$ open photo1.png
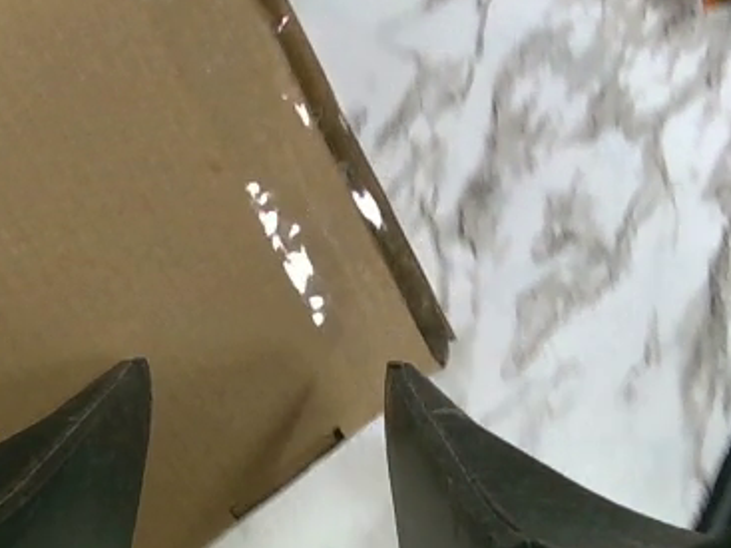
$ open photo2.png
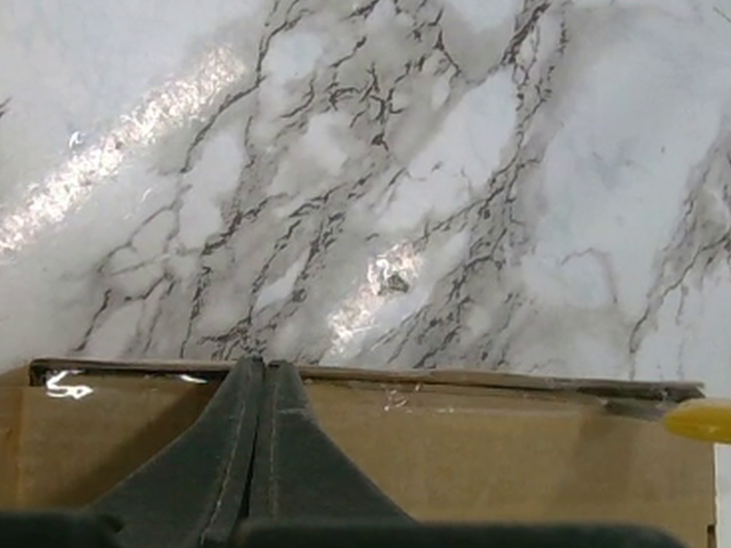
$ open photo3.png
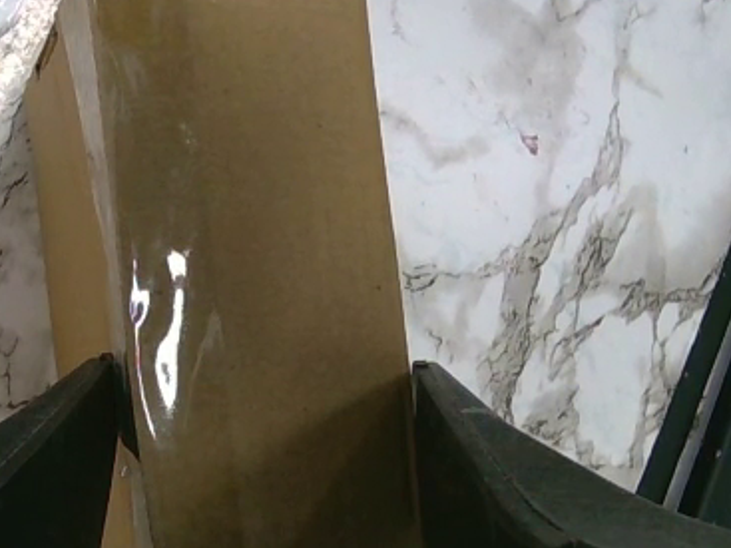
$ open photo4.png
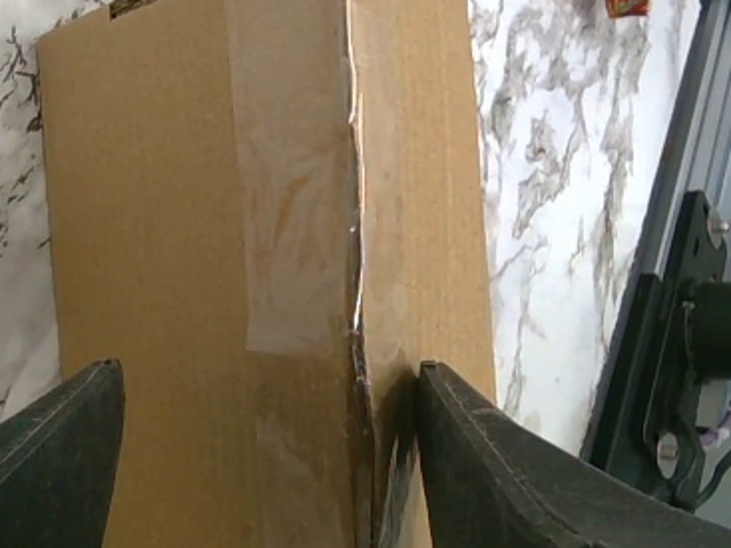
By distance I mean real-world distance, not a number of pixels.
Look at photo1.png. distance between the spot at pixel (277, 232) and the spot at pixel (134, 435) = 5 cm
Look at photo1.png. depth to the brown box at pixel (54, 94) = 14 cm
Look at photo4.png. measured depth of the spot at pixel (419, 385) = 14 cm
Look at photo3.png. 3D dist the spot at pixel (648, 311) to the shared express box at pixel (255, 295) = 23 cm
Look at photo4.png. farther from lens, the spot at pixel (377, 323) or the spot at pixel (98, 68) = the spot at pixel (98, 68)
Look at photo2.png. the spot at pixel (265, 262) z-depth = 21 cm
